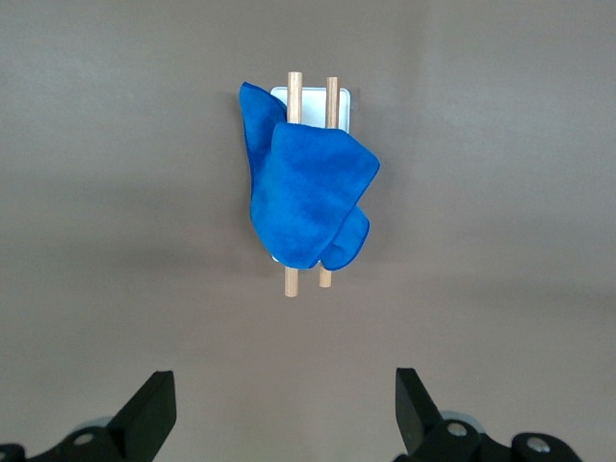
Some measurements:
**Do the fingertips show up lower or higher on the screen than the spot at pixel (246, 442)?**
higher

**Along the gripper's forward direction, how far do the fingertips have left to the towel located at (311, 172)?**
about 229 millimeters

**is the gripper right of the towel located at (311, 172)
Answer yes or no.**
no

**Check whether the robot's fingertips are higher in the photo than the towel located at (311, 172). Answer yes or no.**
no

